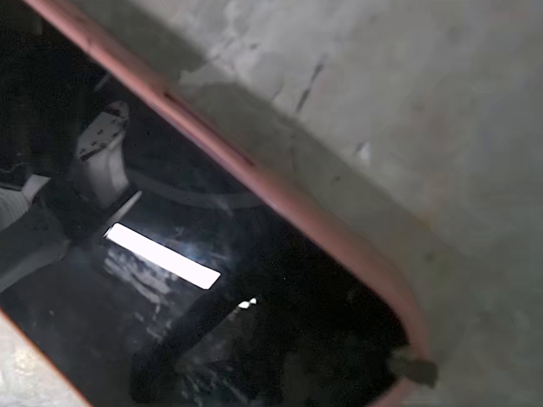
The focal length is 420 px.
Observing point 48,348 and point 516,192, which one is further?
point 48,348

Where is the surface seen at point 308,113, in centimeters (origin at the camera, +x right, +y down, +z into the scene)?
(0.6, -1.4, 7.9)

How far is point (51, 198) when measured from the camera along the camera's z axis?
0.088m

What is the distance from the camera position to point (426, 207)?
0.077 meters

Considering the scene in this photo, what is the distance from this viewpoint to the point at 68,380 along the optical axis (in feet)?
0.322

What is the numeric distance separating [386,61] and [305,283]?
3.6cm

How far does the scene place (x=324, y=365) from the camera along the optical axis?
0.079 m

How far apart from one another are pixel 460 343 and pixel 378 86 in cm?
4.3

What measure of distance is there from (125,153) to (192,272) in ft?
0.085

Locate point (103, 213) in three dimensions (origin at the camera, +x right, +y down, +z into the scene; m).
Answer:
(-0.036, 0.002, 0.085)

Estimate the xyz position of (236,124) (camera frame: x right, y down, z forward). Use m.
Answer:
(-0.007, -0.014, 0.083)

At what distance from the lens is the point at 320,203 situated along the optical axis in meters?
0.082

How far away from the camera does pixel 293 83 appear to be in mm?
78

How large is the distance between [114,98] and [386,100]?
0.156 ft

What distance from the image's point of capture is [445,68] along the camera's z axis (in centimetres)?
7.3

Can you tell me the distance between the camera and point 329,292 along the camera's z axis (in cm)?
7.6

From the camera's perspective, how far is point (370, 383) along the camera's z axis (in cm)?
7.7

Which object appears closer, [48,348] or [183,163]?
[183,163]

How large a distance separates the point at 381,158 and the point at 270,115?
0.020 metres
